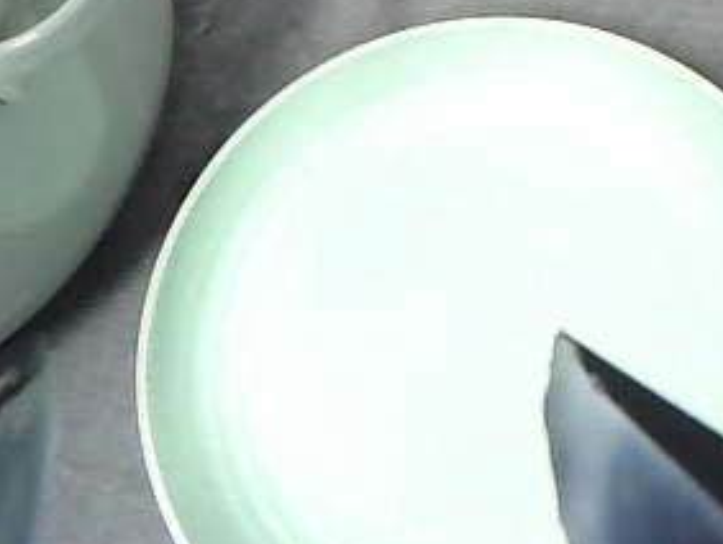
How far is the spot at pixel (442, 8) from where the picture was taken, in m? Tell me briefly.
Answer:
About 0.394 metres.
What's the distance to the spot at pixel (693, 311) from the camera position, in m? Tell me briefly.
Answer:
Close to 0.336 metres.
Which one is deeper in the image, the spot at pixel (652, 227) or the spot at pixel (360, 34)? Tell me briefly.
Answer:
The spot at pixel (360, 34) is the farther one.
